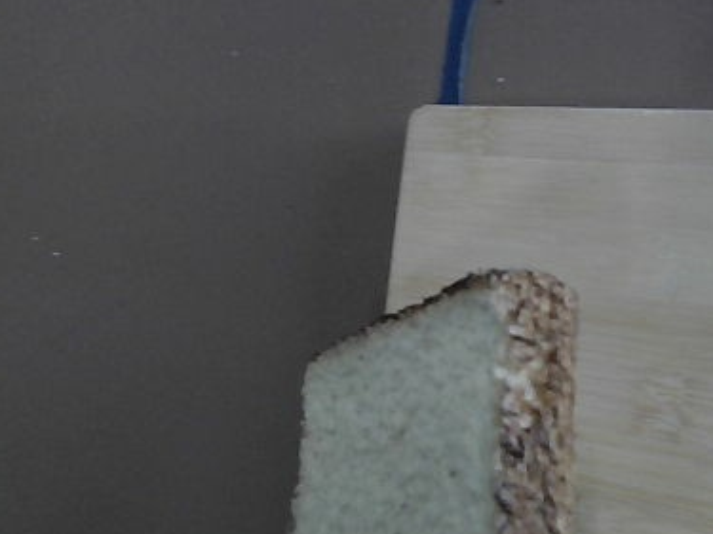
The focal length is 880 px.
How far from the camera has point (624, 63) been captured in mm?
266

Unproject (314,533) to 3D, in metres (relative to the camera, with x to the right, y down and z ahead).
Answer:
(-0.007, 0.047, 0.153)

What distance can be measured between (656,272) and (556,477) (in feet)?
0.42

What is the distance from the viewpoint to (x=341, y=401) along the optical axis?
0.510ft

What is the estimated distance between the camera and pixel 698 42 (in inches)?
10.07

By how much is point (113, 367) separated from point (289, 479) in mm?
92

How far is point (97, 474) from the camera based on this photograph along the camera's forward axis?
1.160 feet

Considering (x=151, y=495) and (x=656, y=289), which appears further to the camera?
(x=151, y=495)

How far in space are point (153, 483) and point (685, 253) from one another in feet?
0.70

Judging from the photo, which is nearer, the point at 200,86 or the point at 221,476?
the point at 221,476

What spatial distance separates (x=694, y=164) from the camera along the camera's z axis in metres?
0.24

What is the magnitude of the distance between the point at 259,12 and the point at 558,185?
141 millimetres

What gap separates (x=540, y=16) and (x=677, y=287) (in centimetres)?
10.1

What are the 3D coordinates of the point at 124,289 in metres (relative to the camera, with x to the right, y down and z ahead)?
(-0.091, 0.009, 0.357)

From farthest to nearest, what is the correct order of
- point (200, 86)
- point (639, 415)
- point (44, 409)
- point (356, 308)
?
1. point (44, 409)
2. point (200, 86)
3. point (356, 308)
4. point (639, 415)

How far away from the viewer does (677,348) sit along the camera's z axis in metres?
0.24

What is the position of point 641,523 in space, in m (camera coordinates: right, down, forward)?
(0.079, 0.071, 0.236)

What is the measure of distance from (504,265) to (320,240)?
7.6cm

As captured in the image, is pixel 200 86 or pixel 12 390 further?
pixel 12 390

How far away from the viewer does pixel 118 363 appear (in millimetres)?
355

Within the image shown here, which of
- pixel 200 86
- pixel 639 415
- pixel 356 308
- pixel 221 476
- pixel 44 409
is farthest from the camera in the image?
pixel 44 409

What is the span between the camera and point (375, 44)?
1.022 feet

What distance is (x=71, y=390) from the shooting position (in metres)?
0.36
